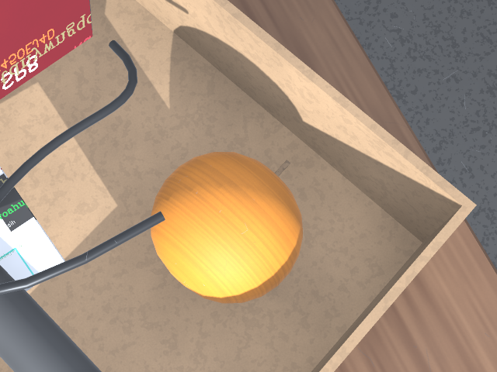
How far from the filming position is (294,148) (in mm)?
406

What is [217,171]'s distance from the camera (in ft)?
1.100

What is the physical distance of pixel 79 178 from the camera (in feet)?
1.313

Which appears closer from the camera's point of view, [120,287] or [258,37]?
[258,37]

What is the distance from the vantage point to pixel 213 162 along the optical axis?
0.341 m

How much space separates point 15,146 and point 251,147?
12.0 centimetres

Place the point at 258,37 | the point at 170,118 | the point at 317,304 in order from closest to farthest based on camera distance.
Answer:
the point at 258,37
the point at 317,304
the point at 170,118

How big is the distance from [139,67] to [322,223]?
0.126 metres

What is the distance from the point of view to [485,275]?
1.288ft

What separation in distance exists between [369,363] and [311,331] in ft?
0.103

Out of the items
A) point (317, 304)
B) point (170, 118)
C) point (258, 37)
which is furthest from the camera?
point (170, 118)

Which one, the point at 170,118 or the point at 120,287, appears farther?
the point at 170,118

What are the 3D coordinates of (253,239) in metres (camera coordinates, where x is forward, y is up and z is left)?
(0.327, -0.022, -0.002)

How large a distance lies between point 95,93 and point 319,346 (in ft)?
0.561

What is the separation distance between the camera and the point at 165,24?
0.423m

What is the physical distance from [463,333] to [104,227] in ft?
0.597

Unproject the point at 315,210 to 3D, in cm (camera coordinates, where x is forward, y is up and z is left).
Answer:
(39.7, -1.2, -3.3)

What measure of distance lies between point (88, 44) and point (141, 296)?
0.450 ft

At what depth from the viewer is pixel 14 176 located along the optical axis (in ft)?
1.085

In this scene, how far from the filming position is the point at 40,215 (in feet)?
1.295

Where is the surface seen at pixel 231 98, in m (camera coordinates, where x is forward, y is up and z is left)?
(0.414, 0.046, 0.009)

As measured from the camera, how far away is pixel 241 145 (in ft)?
1.333
